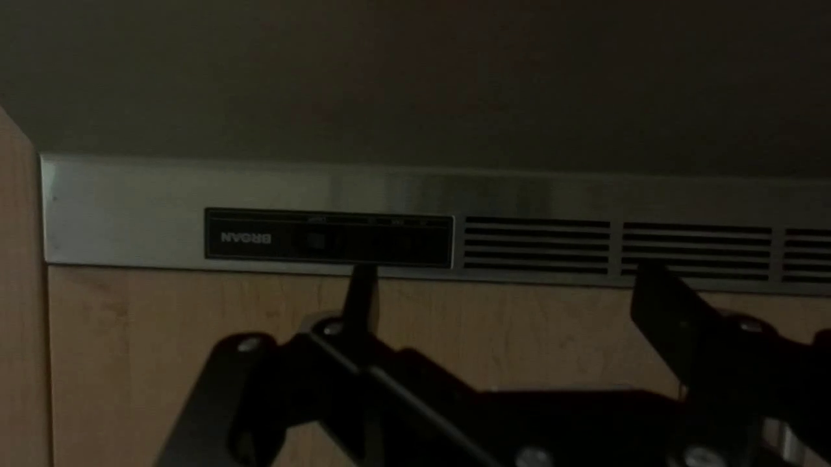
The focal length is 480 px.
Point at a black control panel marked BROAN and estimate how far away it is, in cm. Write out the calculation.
Location: (272, 236)
Opposite edges: (204, 233), (452, 242)
Size in pixels = √((452 − 204)² + (242 − 233)²) = 248 px
Physical size ≈ 14.4 cm
Depth = focal length × physical size / size in pixels = 480 × 14.4 / 248 = 27.9 cm
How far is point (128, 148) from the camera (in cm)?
26.3
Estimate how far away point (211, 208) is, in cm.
27.5
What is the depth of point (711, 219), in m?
0.263
